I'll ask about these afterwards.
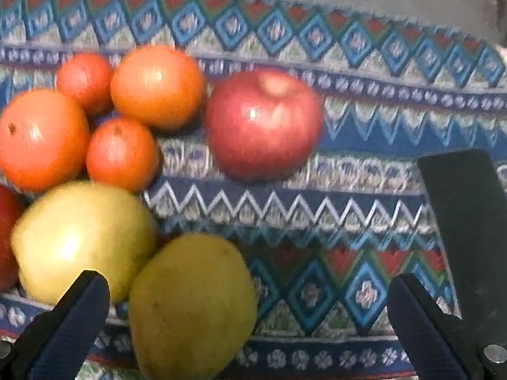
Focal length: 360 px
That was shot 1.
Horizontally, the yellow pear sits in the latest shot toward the left.
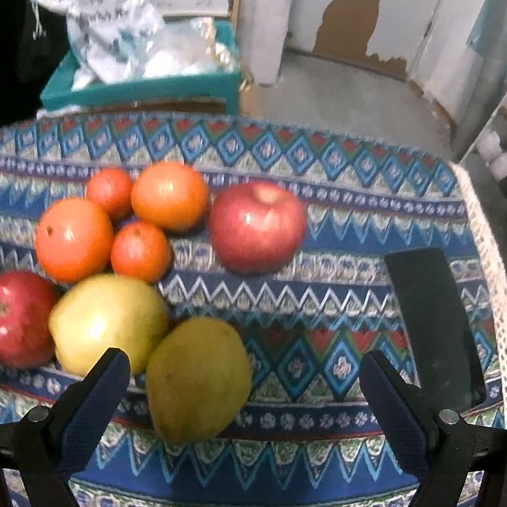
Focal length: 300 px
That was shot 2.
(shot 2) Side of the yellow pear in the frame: left.
